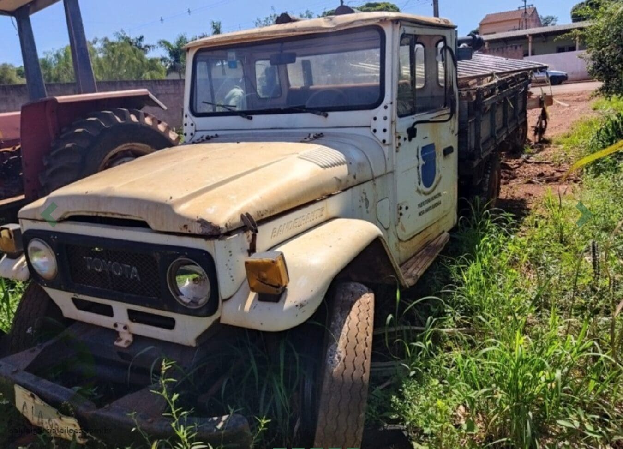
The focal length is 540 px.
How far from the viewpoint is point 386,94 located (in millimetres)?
3344

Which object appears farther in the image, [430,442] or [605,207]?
[605,207]

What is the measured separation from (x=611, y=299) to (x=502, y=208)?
2737mm

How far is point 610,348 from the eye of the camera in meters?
2.98

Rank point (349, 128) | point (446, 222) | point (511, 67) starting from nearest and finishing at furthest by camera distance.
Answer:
1. point (349, 128)
2. point (446, 222)
3. point (511, 67)

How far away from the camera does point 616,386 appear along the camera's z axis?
2.66 m

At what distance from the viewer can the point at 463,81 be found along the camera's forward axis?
5.59 m

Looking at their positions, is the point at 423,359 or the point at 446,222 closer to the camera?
the point at 423,359

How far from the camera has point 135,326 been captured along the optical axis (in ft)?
8.44

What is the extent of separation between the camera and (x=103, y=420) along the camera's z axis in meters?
2.23

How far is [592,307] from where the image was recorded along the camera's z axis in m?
3.52

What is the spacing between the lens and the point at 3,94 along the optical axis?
13383 millimetres

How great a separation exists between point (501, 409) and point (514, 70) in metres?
5.09

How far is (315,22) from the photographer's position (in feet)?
11.5

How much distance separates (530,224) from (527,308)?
2.15m

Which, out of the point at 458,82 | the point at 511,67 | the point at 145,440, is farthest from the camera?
the point at 511,67

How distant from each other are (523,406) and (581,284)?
1.65 metres

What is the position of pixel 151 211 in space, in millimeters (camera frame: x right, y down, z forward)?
(-680, -55, 2316)

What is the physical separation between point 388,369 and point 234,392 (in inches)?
33.8

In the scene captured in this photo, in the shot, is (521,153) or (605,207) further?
(521,153)

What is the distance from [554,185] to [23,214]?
6.19 meters

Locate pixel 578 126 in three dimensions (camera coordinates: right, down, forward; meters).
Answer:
(5.10, -1.88, 10.41)

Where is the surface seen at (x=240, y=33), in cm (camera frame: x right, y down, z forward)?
(-49, -131, 373)
